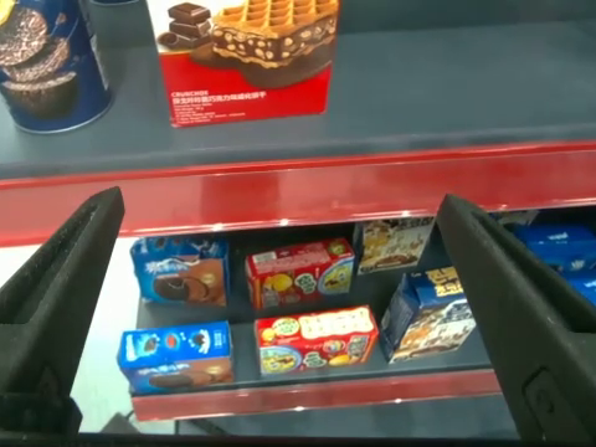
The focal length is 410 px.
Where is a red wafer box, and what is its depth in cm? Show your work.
Pixel: (327, 339)
Endpoints: (259, 348), (378, 332)
Apparent span = √((378 − 259)² + (348 − 332)²) = 120 px
True span ≈ 15.2 cm
Distance = focal length × true span ÷ apparent span = 410 × 15.2 ÷ 120 = 51.9 cm
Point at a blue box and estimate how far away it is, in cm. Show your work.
Pixel: (175, 359)
Endpoints: (118, 364), (229, 353)
Apparent span = √((229 − 118)² + (364 − 353)²) = 112 px
True span ≈ 13.5 cm
Distance = focal length × true span ÷ apparent span = 410 × 13.5 ÷ 112 = 49.4 cm
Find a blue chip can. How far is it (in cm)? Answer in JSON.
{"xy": [31, 39], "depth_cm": 21.7}
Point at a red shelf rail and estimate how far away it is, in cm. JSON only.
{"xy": [4, 212], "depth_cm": 24.2}
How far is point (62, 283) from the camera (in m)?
0.088
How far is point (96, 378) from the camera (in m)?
1.146
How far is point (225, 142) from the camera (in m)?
0.242
